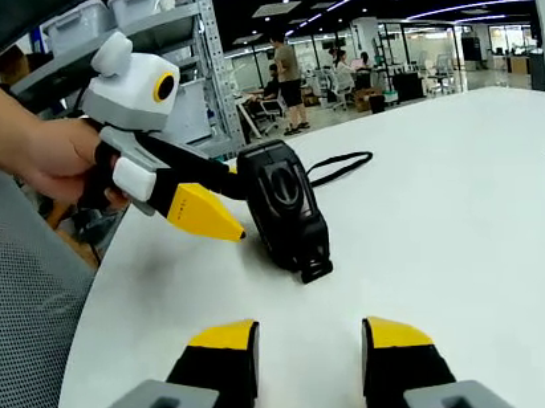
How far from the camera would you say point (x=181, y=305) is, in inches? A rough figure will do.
8
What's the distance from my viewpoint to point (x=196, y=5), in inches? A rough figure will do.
31
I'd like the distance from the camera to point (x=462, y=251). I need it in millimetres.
159
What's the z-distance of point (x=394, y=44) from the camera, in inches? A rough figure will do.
188
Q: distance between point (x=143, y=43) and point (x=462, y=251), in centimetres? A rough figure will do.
130
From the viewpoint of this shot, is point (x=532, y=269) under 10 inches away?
yes
